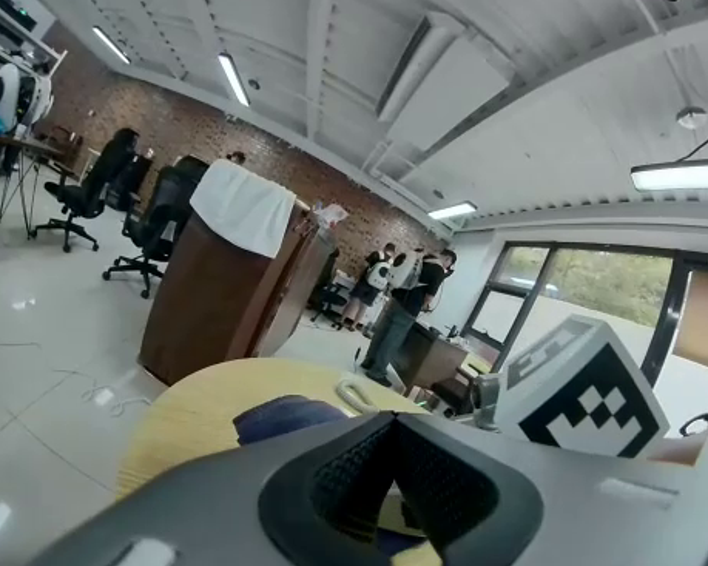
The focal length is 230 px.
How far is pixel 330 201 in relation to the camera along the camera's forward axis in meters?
4.220

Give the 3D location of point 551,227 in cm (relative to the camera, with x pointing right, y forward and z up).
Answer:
(251.5, 235.1, 78.2)

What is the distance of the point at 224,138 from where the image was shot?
12.318 ft

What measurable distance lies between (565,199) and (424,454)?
10.877 feet

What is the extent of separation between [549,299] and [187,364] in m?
3.450

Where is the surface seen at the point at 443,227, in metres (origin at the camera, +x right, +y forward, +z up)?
(1.806, 4.496, 1.169)

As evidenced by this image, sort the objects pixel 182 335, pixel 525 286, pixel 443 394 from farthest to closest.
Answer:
pixel 525 286, pixel 443 394, pixel 182 335

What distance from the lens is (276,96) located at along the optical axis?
322.3 centimetres

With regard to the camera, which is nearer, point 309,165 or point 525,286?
point 525,286

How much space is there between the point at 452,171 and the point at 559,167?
1515 mm

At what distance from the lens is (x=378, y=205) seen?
14.322 feet

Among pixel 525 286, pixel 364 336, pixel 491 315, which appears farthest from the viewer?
pixel 364 336

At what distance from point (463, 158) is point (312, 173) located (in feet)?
8.683

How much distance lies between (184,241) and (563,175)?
10.207 ft

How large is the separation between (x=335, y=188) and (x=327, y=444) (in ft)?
14.861

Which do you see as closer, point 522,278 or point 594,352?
point 594,352

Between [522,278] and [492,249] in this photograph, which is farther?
[492,249]

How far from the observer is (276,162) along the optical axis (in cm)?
399.3

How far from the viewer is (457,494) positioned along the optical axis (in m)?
0.054

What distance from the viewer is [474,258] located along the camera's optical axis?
3.734 metres

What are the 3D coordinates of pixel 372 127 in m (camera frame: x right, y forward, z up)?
(0.202, 2.971, 2.193)

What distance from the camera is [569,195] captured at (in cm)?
191.5

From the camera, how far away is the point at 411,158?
10.381 feet
